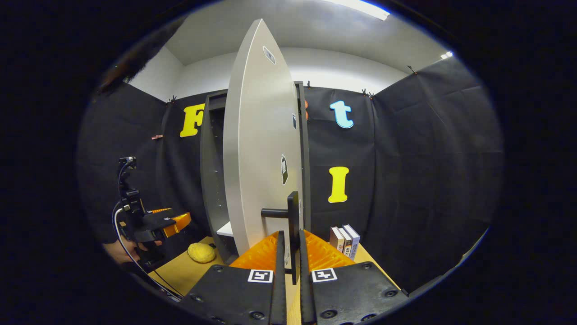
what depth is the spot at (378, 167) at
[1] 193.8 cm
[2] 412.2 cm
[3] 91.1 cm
[3] 91.1 cm
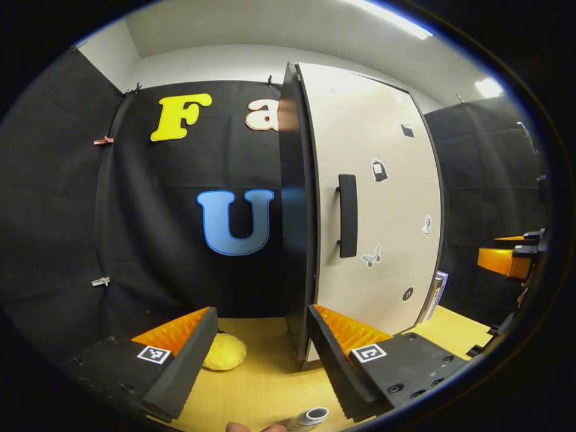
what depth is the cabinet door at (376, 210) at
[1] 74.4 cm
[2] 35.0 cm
[2] 35.0 cm
